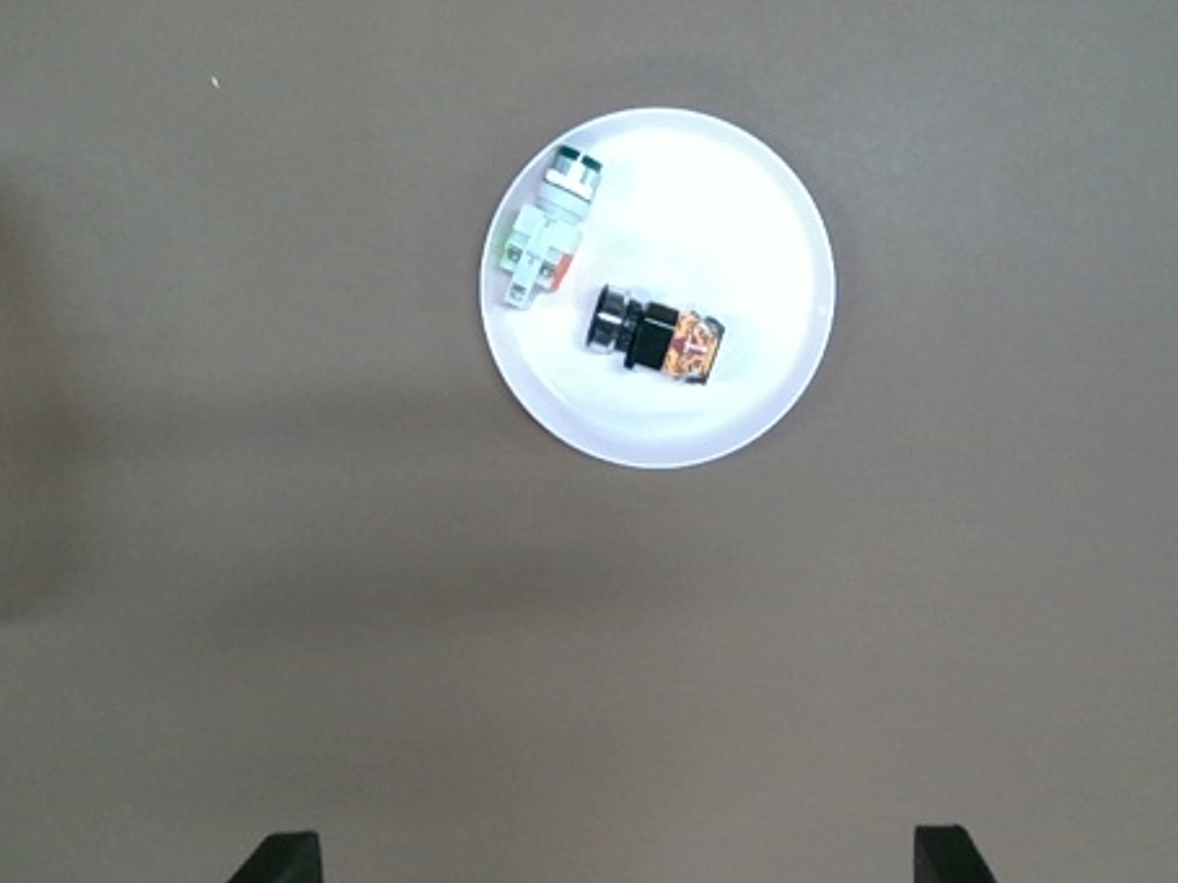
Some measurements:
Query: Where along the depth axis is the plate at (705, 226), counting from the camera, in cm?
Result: 52.8 cm
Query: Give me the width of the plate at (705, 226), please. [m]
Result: 0.185 m
